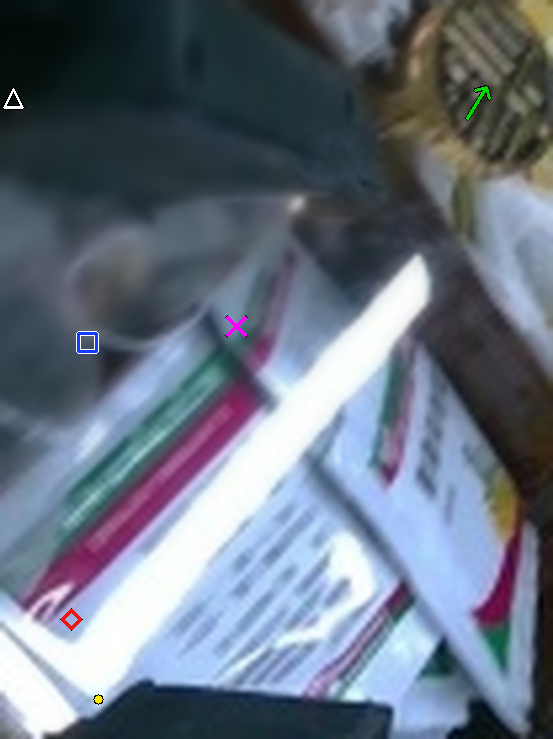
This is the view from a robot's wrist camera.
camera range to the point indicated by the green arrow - 20.2 centimeters
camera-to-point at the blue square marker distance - 18.9 centimeters
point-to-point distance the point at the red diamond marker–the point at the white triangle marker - 13.9 centimeters
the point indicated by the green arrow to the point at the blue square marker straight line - 8.2 centimeters
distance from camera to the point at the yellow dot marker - 19.3 centimeters
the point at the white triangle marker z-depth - 6.8 centimeters
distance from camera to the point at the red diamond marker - 19.3 centimeters
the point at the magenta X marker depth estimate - 21.1 centimeters
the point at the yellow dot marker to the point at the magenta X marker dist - 6.8 centimeters
